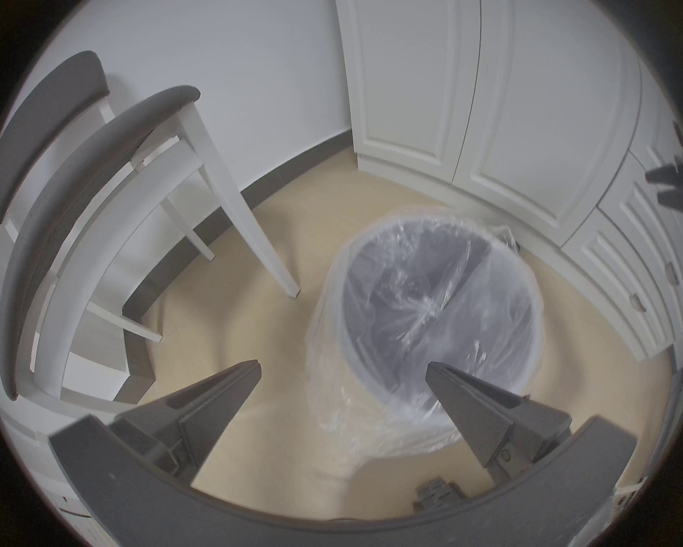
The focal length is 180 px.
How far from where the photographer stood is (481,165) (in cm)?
38.8

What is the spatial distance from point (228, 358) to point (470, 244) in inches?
21.40

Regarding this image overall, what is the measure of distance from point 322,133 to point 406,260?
81.1 cm

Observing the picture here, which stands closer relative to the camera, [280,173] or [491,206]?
[491,206]

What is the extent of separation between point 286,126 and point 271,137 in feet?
0.26

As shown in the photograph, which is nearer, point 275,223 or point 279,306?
point 279,306

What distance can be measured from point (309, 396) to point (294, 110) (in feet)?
3.05

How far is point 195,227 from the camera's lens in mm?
536

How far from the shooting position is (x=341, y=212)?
606 mm

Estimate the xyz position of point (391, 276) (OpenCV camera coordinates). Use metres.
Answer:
(0.070, 0.002, 0.250)

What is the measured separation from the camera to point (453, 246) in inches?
8.89

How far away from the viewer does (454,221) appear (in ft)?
0.70

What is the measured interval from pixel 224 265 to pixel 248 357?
1.060ft

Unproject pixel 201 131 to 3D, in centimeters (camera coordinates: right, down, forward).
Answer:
(-15.4, -15.7, 14.0)

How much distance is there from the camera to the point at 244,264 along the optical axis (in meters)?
0.54

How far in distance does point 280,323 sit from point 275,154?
640 mm

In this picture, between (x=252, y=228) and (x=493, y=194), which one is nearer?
(x=252, y=228)

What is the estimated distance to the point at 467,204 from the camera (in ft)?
1.70

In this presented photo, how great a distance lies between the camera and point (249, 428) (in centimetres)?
29.9

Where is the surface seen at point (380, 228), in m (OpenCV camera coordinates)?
(0.047, -0.055, 0.216)

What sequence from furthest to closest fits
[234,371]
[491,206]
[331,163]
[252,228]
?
[331,163] > [491,206] > [252,228] > [234,371]

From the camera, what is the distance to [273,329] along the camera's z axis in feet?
1.38

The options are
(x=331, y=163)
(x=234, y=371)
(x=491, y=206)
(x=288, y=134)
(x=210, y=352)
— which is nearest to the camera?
(x=234, y=371)
